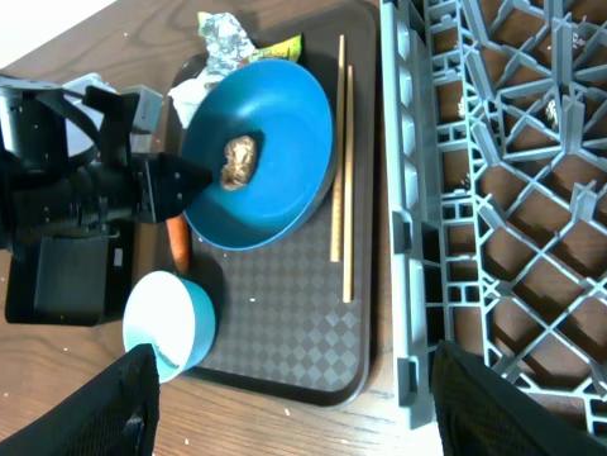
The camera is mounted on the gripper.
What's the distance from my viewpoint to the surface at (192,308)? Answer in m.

0.429 metres.

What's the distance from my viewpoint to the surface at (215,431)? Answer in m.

0.449 metres.

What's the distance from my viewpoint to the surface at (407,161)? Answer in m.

0.293 metres.

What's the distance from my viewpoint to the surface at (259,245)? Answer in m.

0.406 metres.

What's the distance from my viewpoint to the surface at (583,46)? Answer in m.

0.309 metres.

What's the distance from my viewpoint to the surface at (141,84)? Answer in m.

0.627 metres.

